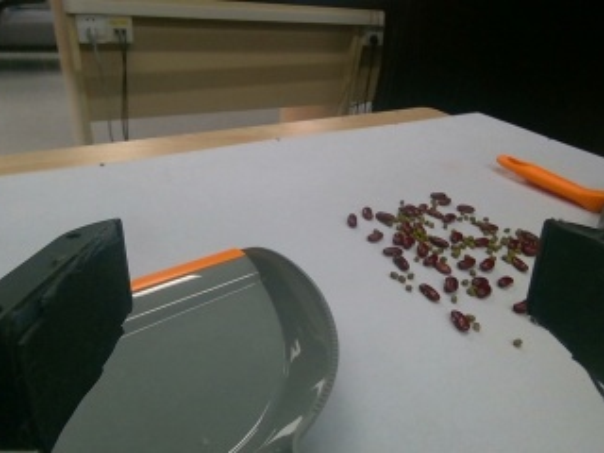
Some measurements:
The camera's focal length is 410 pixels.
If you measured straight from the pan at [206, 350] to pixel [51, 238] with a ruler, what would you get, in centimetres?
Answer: They're about 15.1 cm apart.
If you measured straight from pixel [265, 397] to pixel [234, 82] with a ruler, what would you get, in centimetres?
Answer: They're about 157.1 cm apart.
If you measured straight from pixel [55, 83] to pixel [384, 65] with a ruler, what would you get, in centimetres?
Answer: They're about 264.6 cm apart.
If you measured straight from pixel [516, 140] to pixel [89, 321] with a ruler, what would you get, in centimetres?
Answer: They're about 64.8 cm apart.
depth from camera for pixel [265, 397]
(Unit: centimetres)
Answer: About 19.4 cm.
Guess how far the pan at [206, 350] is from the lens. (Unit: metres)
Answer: Roughly 0.213 m from the viewpoint.
